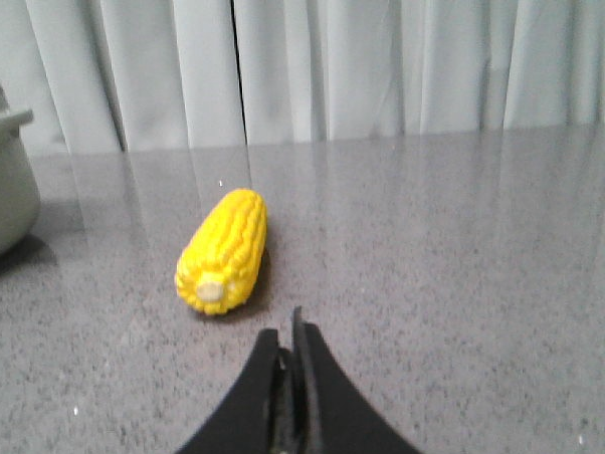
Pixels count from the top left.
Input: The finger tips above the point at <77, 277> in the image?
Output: No
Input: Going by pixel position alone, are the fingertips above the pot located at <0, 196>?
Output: No
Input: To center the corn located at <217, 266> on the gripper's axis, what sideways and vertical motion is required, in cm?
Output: Left 4.2 cm, then down 5.3 cm
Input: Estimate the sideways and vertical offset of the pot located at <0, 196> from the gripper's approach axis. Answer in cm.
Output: Left 22.1 cm, then down 4.1 cm
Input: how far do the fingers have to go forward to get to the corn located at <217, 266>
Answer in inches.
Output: About 6.7 in
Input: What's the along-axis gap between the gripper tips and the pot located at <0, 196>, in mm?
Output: About 271 mm
